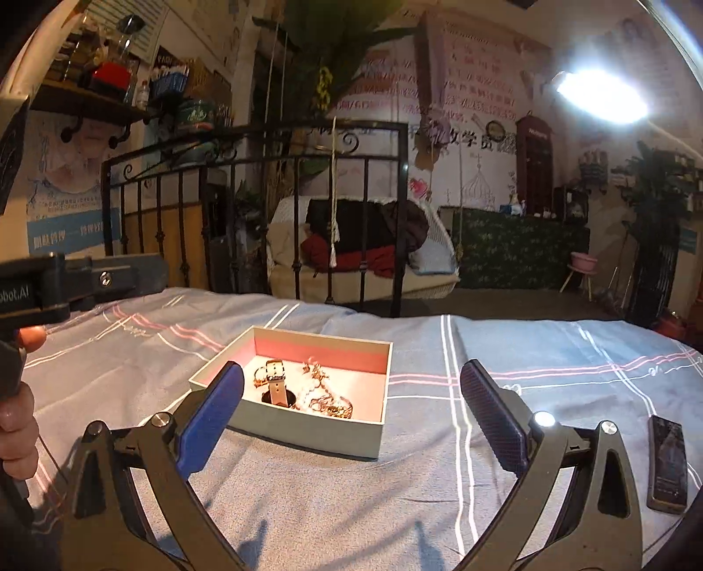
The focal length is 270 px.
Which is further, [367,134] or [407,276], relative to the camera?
[367,134]

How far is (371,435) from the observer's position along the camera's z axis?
0.653 feet

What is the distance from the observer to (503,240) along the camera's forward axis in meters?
2.18

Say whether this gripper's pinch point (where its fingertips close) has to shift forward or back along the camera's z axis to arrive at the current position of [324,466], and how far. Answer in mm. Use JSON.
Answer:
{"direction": "forward", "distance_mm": 66}

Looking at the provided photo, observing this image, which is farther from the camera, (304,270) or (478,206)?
(478,206)

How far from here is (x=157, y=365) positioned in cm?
29.5

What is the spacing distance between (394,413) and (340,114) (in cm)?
268.2

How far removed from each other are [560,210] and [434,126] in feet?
5.55

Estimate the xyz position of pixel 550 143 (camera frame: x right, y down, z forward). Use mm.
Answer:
(2329, -1633, 2178)

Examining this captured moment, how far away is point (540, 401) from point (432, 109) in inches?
99.05

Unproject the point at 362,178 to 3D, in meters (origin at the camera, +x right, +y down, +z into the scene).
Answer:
(0.113, -0.988, 2.406)

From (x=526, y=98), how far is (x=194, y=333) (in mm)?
3715

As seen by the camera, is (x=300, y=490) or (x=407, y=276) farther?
(x=407, y=276)

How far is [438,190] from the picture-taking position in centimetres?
246.3

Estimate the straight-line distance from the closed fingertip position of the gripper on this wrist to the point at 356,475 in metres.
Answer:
0.14

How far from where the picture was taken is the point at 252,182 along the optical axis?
7.145 feet

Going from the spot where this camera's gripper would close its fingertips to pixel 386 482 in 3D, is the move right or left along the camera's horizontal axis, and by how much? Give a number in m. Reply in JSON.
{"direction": "right", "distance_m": 0.028}

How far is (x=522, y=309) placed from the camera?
5.946ft

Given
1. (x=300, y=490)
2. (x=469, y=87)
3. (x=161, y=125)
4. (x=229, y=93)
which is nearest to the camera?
(x=300, y=490)

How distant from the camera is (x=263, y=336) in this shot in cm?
36.2

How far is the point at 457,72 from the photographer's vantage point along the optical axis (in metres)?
2.10

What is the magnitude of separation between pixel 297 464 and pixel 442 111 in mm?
2647

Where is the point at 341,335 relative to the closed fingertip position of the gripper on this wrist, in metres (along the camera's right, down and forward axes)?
(-0.016, 0.047, 0.306)

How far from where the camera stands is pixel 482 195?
97.32 inches

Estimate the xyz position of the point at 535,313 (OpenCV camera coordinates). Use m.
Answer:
(1.434, 0.227, 1.730)

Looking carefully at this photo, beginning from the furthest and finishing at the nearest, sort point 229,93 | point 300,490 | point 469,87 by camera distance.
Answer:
point 469,87 → point 229,93 → point 300,490

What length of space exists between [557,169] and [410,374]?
3415mm
